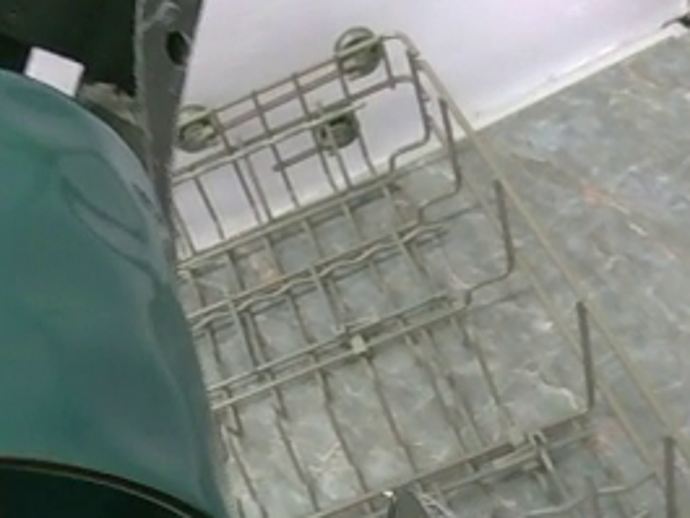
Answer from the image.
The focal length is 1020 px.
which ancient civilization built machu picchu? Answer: machu picchu was built by the inca in the 15th century.
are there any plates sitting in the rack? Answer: no, none in view
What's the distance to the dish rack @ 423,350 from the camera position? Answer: 24.3 inches
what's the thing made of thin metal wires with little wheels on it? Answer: a dishwasher rack
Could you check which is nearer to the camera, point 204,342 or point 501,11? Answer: point 204,342
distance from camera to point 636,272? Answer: 24.3 inches
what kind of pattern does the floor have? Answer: mottled, marble-like
